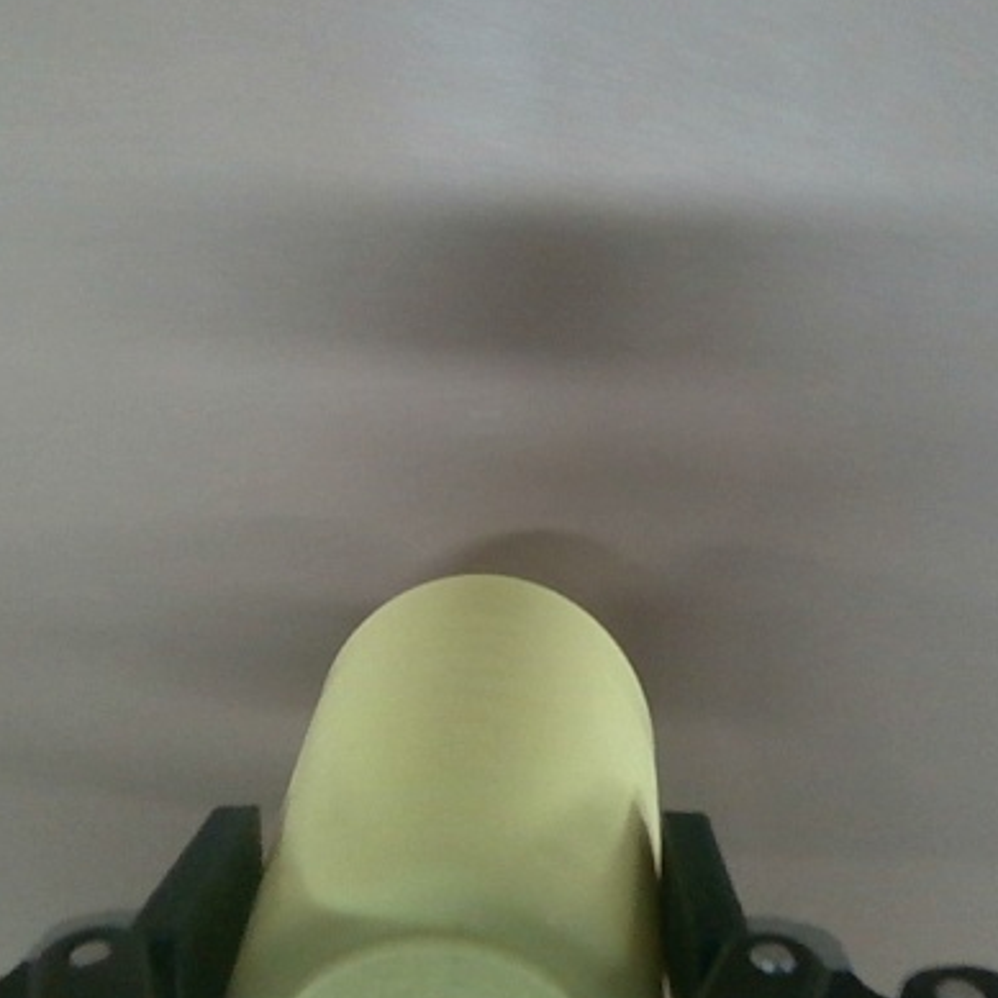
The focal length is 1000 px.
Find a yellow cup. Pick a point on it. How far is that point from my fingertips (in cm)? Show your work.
Where the fingertips would meet: at (467, 858), depth ≈ 16.4 cm
Yellow cup: at (450, 953), depth ≈ 11.3 cm
Forward = object depth - fingertip depth = 11.3 - 16.4 = -5.1 cm
Right of the fingertips ≈ 0.1 cm
Down from the fingertips ≈ -0.8 cm
Straight-line distance = √(forward² + right² + down²) = √((-5.1)² + 0.1² + (-0.8)²) = 5.2 cm
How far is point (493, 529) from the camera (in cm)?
23.1
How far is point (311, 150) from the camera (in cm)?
21.1
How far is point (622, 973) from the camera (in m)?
0.12
